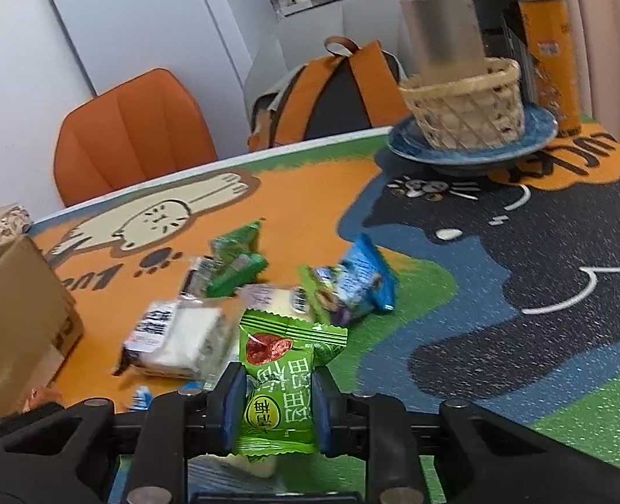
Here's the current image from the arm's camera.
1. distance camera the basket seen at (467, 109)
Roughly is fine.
about 32 cm
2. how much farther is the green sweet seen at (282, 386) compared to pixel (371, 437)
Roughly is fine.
about 5 cm
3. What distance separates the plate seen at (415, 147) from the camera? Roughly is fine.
about 36 cm
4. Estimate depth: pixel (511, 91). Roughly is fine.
about 31 cm
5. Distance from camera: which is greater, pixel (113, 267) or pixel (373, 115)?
pixel (373, 115)
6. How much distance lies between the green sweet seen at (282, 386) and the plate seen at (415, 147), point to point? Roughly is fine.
about 29 cm
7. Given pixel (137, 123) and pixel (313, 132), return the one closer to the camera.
pixel (313, 132)
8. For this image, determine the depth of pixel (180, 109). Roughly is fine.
about 107 cm
